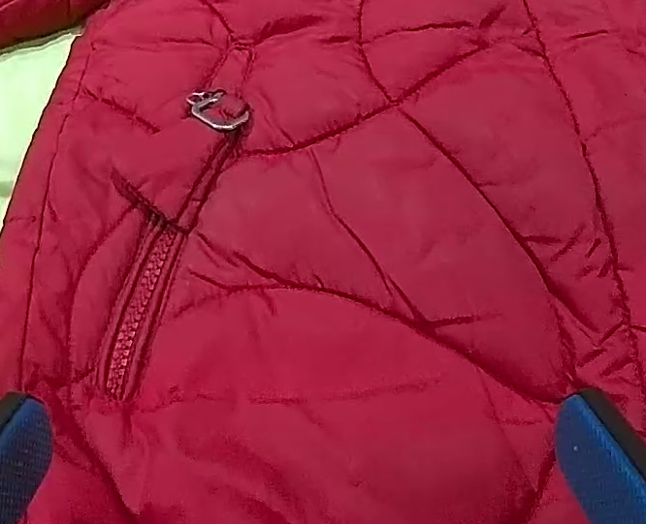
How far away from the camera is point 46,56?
306mm

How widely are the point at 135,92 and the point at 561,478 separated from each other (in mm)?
224

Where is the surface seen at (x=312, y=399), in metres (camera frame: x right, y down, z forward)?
(-0.003, 0.043, 0.182)

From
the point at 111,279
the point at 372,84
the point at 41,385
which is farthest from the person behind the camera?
the point at 372,84

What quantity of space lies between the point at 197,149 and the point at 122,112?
0.05 metres

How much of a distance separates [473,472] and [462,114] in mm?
135

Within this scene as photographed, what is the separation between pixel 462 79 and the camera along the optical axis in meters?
0.23

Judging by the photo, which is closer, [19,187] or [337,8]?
[19,187]

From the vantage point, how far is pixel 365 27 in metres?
0.25

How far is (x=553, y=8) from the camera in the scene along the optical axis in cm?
25.8

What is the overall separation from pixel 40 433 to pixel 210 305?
10.0 centimetres

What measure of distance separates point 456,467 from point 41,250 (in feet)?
0.52

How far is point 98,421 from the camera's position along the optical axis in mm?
178

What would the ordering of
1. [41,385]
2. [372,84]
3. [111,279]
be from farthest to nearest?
[372,84] > [111,279] > [41,385]

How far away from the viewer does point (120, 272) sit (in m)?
0.21

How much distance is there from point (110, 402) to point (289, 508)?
68mm

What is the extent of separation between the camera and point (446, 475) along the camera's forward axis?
0.555 feet

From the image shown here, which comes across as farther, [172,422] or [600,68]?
[600,68]

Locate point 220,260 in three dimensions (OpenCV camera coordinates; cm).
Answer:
(-3.6, -0.1, 20.9)

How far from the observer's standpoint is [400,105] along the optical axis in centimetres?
23.2

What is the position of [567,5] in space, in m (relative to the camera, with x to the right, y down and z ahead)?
(0.121, -0.124, 0.257)

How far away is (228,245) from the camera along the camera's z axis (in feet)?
0.69
